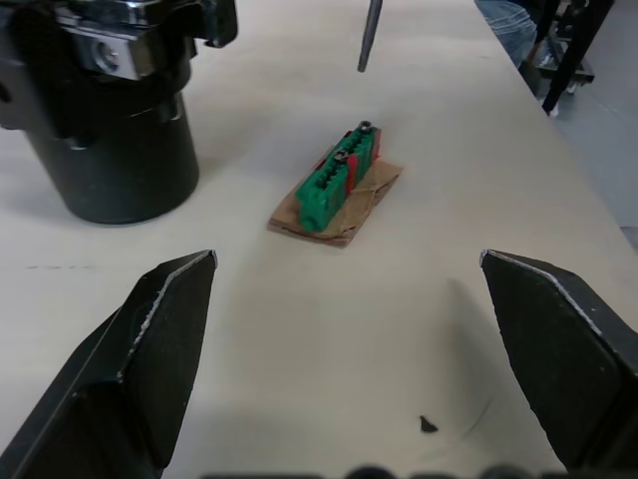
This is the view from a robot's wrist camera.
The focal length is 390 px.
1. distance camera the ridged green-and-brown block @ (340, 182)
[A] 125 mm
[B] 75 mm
[A] 125 mm
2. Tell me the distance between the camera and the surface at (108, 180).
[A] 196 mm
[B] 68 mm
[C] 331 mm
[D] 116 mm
[D] 116 mm
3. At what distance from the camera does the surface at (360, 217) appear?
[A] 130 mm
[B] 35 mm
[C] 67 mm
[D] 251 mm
[A] 130 mm
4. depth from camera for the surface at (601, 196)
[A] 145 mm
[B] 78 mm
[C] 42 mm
[A] 145 mm
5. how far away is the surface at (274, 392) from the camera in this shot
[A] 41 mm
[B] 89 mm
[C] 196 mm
[B] 89 mm
